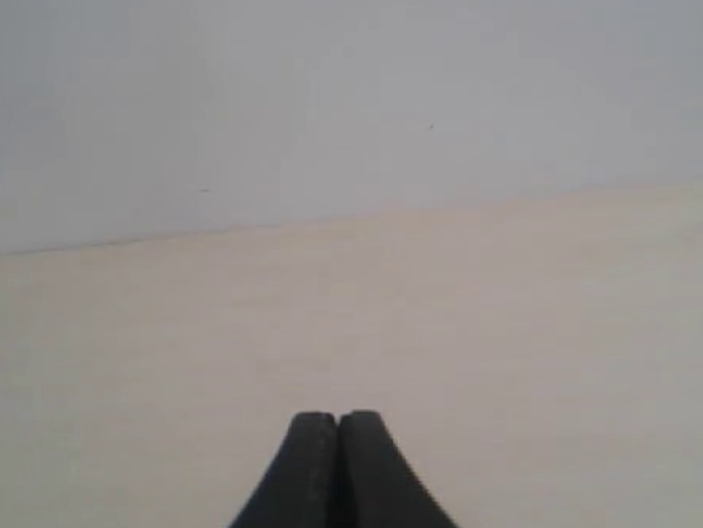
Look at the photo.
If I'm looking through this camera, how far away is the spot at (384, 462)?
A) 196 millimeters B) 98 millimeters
B
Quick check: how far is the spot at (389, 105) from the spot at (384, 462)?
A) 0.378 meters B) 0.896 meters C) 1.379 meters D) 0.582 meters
D
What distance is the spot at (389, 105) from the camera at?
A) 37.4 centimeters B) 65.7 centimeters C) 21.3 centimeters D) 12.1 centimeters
B
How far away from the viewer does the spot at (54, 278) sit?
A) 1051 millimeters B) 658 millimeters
B
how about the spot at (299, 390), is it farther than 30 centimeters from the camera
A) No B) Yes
B
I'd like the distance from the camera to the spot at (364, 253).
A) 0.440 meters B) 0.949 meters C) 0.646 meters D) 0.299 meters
C
